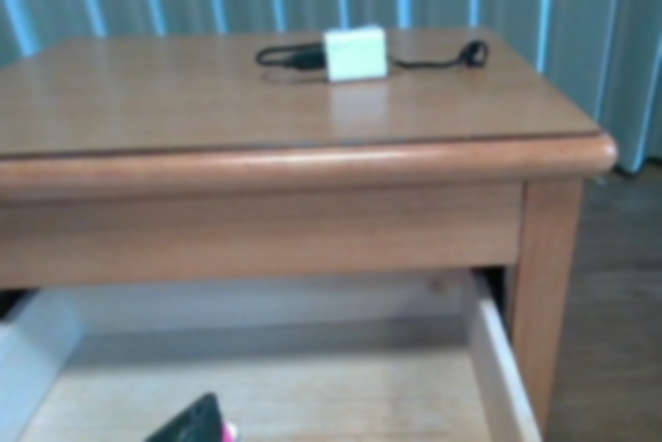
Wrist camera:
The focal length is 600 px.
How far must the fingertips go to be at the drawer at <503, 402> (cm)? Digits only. 27.9
